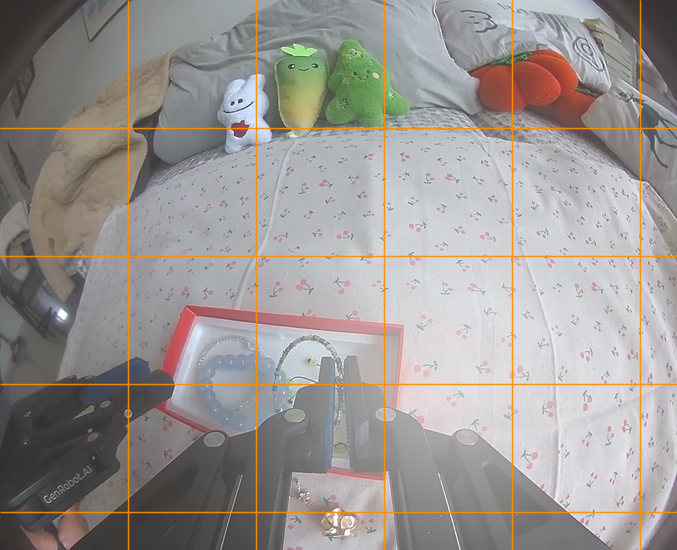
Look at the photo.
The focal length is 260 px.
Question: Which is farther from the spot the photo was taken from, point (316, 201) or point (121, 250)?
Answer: point (121, 250)

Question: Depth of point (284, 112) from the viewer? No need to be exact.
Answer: ~419 mm

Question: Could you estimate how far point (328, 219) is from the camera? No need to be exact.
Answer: ~289 mm

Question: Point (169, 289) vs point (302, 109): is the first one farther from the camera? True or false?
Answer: false

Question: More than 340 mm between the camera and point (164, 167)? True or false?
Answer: true

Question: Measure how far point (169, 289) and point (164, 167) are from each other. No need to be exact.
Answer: ~666 mm

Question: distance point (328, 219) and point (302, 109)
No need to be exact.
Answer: ~317 mm

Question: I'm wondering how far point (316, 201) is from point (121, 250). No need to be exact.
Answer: ~454 mm

